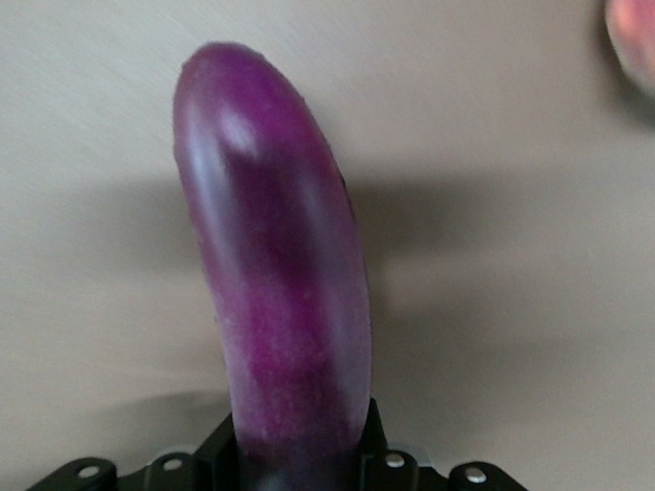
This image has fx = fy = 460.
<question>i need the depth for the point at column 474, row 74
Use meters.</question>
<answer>around 0.143 meters</answer>
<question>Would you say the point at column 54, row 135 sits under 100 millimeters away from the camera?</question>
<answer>nope</answer>
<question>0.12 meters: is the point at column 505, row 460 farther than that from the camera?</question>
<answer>yep</answer>
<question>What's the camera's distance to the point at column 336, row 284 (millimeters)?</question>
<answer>around 95 millimeters</answer>
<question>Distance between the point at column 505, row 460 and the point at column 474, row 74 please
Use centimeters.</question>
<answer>around 15.0 centimeters</answer>
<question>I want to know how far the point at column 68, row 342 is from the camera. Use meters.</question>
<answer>around 0.147 meters</answer>
